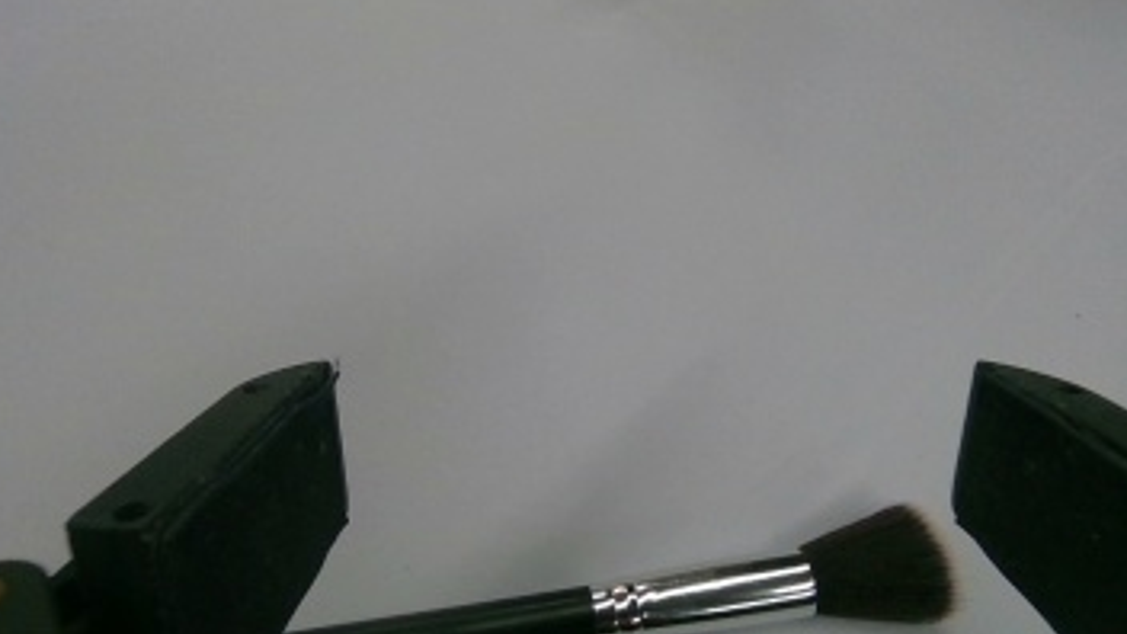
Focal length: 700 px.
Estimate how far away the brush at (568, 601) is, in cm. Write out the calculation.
Real size: about 13.6 cm
Edges: (318, 628), (945, 561)
Size in the image = sqrt((945 - 318)^2 + (628 - 561)^2) = 631 px
Distance = focal length * real size / size in the image = 700 * 13.6 / 631 = 15.1 cm
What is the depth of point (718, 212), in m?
0.223
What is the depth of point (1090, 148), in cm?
24.5
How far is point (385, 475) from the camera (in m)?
0.169
